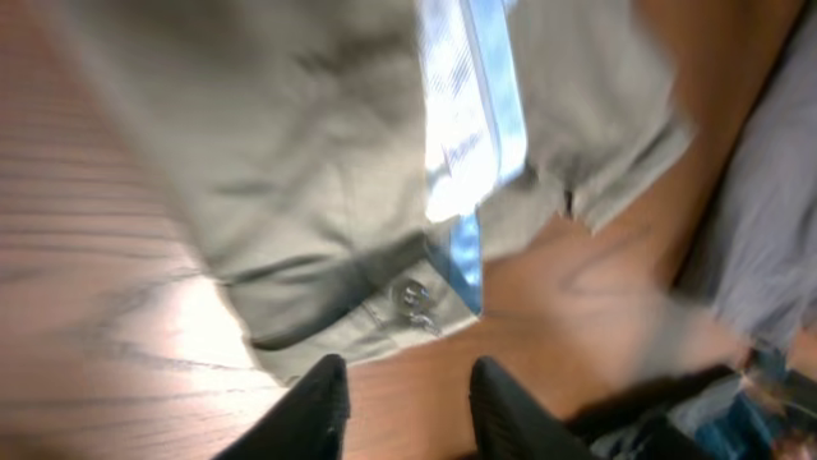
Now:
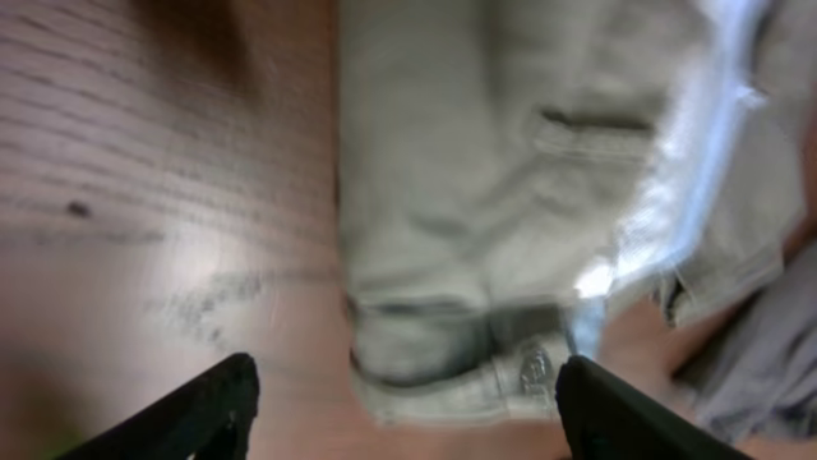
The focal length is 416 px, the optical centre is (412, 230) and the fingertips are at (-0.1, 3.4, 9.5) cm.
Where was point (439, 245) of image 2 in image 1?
[254, 205]
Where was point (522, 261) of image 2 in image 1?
[346, 200]
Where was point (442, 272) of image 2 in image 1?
[271, 233]
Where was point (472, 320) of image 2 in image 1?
[335, 267]
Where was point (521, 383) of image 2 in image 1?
[403, 318]
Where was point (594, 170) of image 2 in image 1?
[372, 99]
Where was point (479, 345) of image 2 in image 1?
[353, 291]
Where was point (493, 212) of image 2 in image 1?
[292, 161]
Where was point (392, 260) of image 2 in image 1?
[220, 230]
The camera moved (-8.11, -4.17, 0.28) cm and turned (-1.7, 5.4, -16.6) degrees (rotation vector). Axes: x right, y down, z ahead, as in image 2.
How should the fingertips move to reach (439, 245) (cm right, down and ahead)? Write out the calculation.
Match in image 1: (254, 205)
Lens distortion: small
With the camera's turn undone = (254, 205) rotated by (1.7, -5.4, 16.6) degrees = (224, 140)
Parallax in x = 224 − 439 = -215 px
Pixels from centre = 224 − 412 = -188 px
Depth = (focal length × move right − pixels from centre × move ahead) / parallax = (416 × (-8.11) − (-188) × 0.28) / (-215) = (-3373.76 − (-52.64)) / (-215) = -3321.12 / (-215) = 15.4 cm
Right of the camera = (x − centre x) × depth / focal length = (439 − 412) × 15.4 / 416 = 1.0 cm
Down from the camera = (y − centre y) × depth / focal length = (245 − 230) × 15.4 / 416 = 0.6 cm
From the fingertips = (right, down, depth) − fingertips = (1.0, 0.6, 15.4) − (-0.1, 3.4, 9.5) = (1.1, -2.8, 5.9) cm
Between the fingers? no
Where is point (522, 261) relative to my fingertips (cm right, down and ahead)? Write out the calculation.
Match in image 1: (346, 200)
Lens distortion: small
With the camera's turn undone = (346, 200) rotated by (1.7, -5.4, 16.6) degrees = (319, 163)
Parallax in x = 319 − 522 = -203 px
Pixels from centre = 319 − 412 = -93 px
Depth = (focal length × move right − pixels from centre × move ahead) / parallax = (416 × (-8.11) − (-93) × 0.28) / (-203) = (-3373.76 − (-26.04)) / (-203) = -3347.72 / (-203) = 16.5 cm
Right of the camera = (x − centre x) × depth / focal length = (522 − 412) × 16.5 / 416 = 4.4 cm
Down from the camera = (y − centre y) × depth / focal length = (261 − 230) × 16.5 / 416 = 1.2 cm
From the fingertips = (right, down, depth) − fingertips = (4.4, 1.2, 16.5) − (-0.1, 3.4, 9.5) = (4.5, -2.2, 7.0) cm
Between the fingers? no
